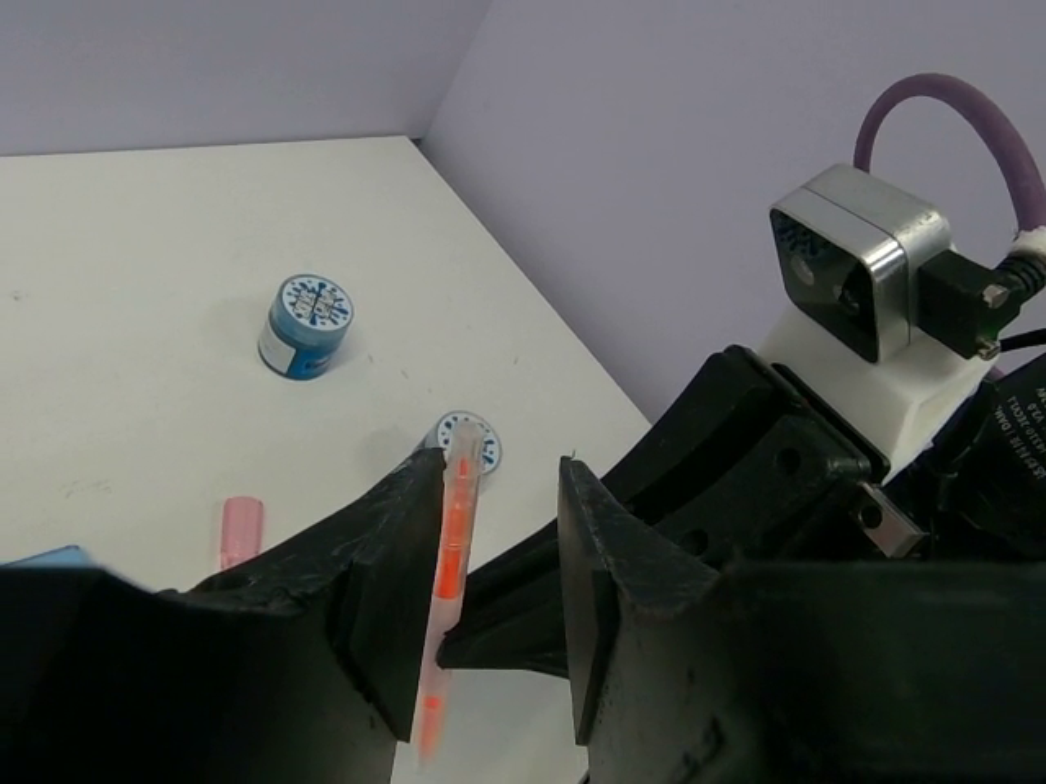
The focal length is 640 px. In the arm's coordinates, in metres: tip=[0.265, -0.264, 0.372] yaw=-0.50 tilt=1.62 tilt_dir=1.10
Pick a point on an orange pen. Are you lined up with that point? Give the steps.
Orange pen: at (437, 678)
Spot straight below the gripper: (204, 776)
Offset right in the picture ≈ 0.024 m
Offset up in the picture ≈ -0.020 m, ignoring height (the point only appears above the landing spot because of the viewpoint)
Picture right, in the arm's axes = (cos(yaw), sin(yaw)) = (cos(-0.50), sin(-0.50)) = (0.878, -0.479)
Picture up, in the arm's axes = (-sin(yaw), cos(yaw)) = (0.479, 0.878)
Move = offset right × picture right + offset up × picture up = 0.024 × (0.878, -0.479) + (-0.020) × (0.479, 0.878) = (0.011, -0.029) m
Goal = tip + move = (0.265, -0.264) + (0.011, -0.029) = (0.276, -0.293) m
Distance to move = √(0.011² + (-0.029)²) = 0.031 m
Lined up (within 0.02 m)? 0.031 ≥ 0.02, so no
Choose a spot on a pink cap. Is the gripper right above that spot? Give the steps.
Pink cap: at (245, 513)
Spot straight below the gripper: (204, 776)
Offset right in the picture ≈ -0.027 m, ignoring height (the point only appears right of the landing spot because of the viewpoint)
Offset up in the picture ≈ 0.163 m
Picture right, in the arm's axes = (cos(yaw), sin(yaw)) = (cos(-0.50), sin(-0.50)) = (0.878, -0.479)
Picture up, in the arm's axes = (-sin(yaw), cos(yaw)) = (0.479, 0.878)
Move = offset right × picture right + offset up × picture up = -0.027 × (0.878, -0.479) + 0.163 × (0.479, 0.878) = (0.054, 0.156) m
Goal = tip + move = (0.265, -0.264) + (0.054, 0.156) = (0.319, -0.108) m
Distance to move = √(0.054² + 0.156²) = 0.165 m
Lined up (within 0.02 m)? 0.165 ≥ 0.02, so no
